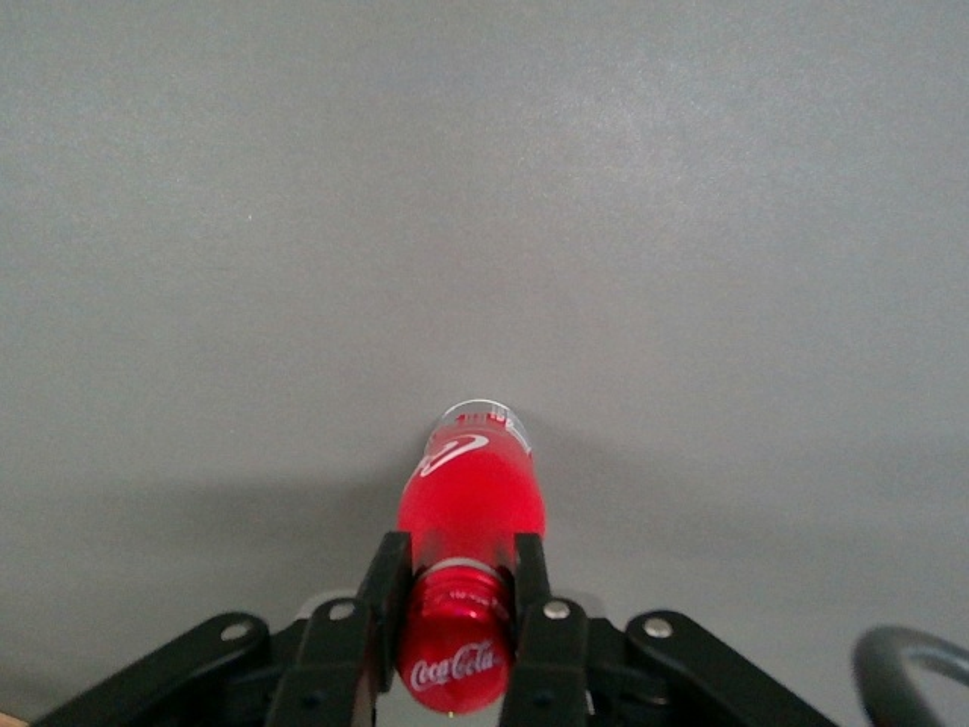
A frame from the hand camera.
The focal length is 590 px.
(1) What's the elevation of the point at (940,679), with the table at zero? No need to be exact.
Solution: Roughly 0mm
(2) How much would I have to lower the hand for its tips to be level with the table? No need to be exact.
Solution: Roughly 156mm
